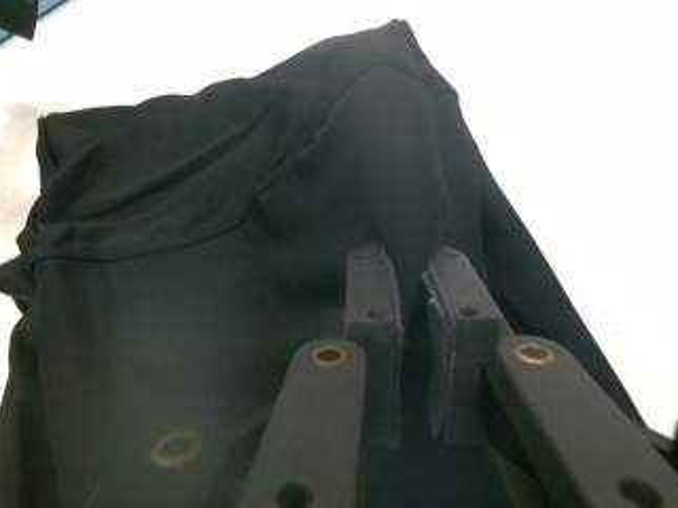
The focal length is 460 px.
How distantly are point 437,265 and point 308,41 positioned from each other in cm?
19.8

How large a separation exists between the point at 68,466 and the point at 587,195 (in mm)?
197

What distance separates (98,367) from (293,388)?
133mm

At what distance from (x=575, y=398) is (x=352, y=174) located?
0.375 feet

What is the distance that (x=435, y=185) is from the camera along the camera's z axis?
142 mm

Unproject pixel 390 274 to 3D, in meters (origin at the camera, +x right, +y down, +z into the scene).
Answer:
(0.011, 0.004, 0.098)

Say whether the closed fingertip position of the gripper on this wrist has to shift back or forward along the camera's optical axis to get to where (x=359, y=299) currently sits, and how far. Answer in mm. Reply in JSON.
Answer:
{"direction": "back", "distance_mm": 26}

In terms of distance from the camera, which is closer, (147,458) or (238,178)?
(147,458)

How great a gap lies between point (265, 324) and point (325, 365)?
91 millimetres

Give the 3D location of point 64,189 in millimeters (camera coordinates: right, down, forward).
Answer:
(-125, -29, 215)

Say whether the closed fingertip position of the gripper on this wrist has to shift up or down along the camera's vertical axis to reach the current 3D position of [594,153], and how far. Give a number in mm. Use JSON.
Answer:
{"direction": "up", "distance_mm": 46}

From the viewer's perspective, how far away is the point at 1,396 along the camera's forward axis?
0.591 ft

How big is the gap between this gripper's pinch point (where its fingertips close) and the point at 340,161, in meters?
0.068

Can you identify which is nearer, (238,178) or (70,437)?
(70,437)

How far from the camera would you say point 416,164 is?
0.143 metres

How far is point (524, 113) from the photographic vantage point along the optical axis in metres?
0.192

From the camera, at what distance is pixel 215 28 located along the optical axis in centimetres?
28.6

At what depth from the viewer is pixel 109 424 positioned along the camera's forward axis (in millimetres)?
150

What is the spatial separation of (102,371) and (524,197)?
0.167m

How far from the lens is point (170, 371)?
0.157 meters

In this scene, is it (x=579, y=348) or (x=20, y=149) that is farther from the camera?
(x=20, y=149)

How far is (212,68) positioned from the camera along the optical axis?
0.263 meters

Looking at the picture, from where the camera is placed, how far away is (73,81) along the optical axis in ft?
0.954

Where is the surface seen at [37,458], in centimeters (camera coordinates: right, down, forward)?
(-10.0, 6.8, 15.7)

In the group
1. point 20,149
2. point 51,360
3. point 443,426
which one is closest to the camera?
point 443,426

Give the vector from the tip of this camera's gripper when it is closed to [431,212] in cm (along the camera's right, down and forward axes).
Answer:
(1.3, -1.9, 2.6)

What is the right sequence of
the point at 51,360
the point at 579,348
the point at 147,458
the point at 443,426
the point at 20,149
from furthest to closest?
the point at 20,149 > the point at 51,360 > the point at 579,348 > the point at 443,426 > the point at 147,458
